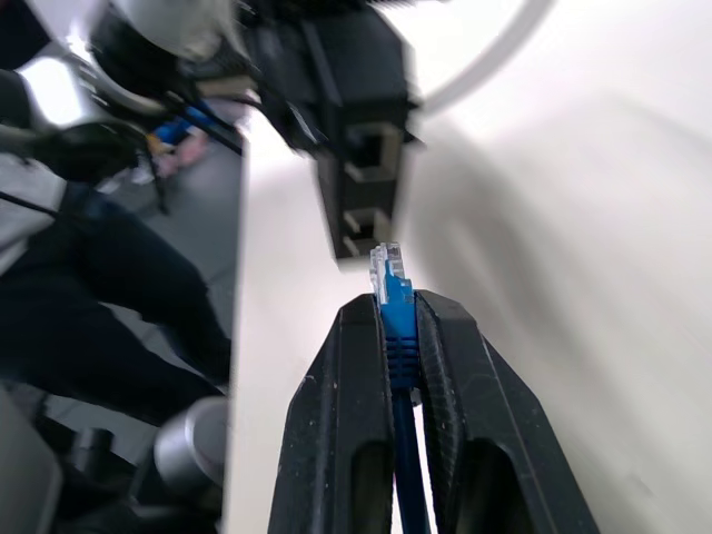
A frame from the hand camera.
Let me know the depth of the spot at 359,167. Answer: about 11.2 cm
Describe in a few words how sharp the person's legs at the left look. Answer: Blurry and out of focus
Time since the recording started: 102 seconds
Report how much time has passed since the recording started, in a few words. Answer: 102 seconds
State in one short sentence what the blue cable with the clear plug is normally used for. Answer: It is used to connect devices to a wired network.
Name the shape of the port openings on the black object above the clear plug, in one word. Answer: Rectangular
